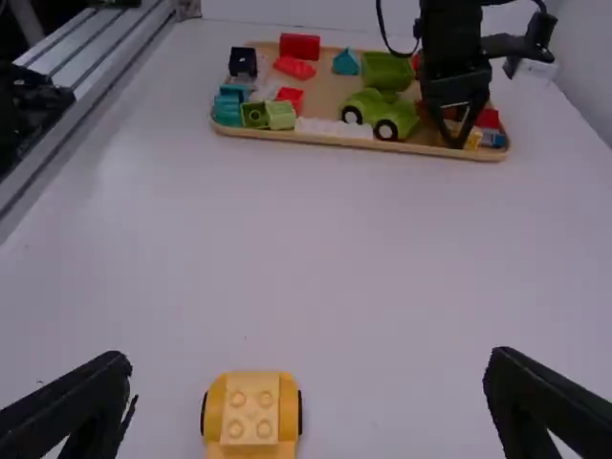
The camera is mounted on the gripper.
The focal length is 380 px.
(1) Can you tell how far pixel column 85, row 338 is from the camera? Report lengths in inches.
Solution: About 10.8 in
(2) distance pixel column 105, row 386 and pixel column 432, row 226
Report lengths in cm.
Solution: About 34.0 cm
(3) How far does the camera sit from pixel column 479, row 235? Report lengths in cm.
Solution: About 37.0 cm
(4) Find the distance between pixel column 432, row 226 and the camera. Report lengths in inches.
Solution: About 14.8 in
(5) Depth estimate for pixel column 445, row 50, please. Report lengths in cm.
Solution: About 37.1 cm
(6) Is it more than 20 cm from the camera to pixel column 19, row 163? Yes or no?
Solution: Yes
